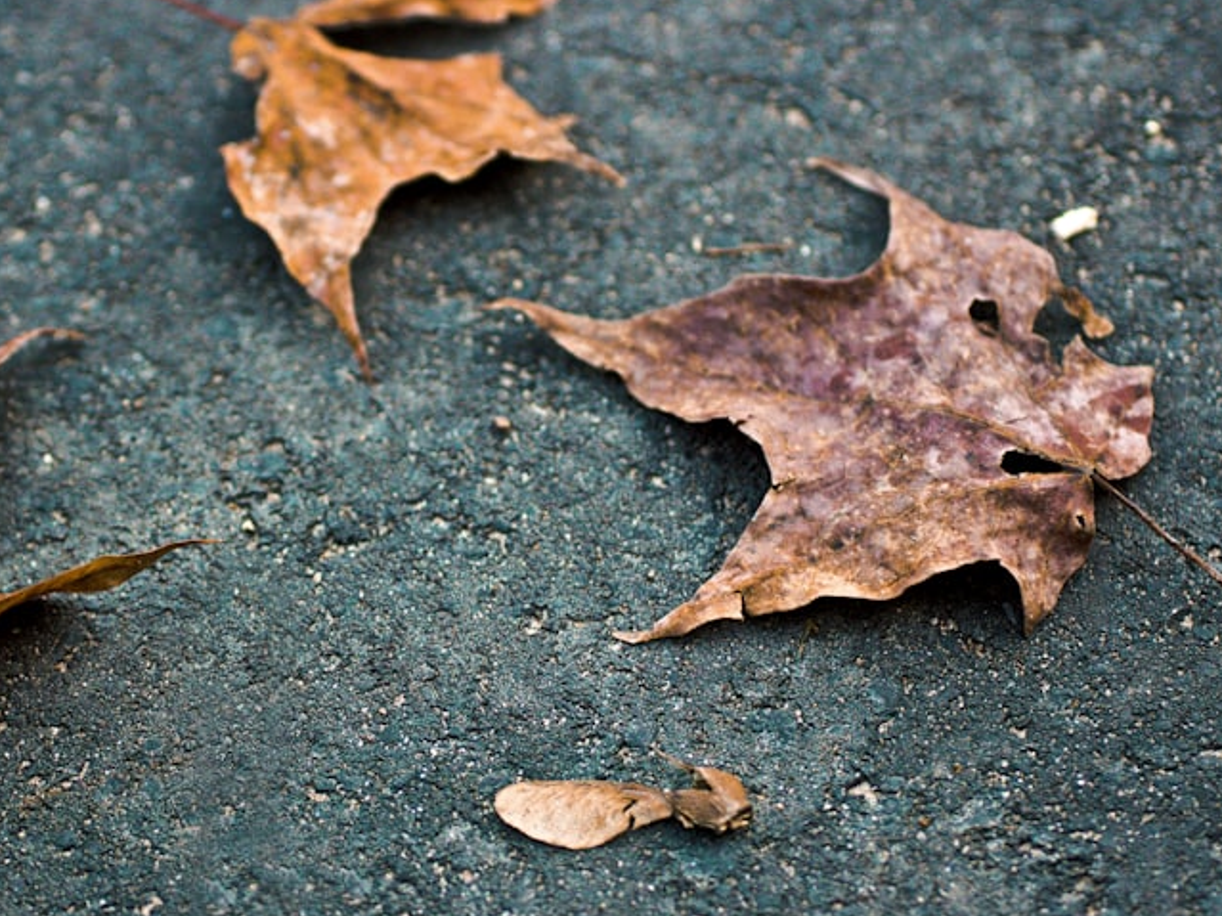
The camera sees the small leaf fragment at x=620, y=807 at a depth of 249 mm.
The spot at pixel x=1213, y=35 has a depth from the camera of 309 mm.
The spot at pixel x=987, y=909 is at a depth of 240 mm.
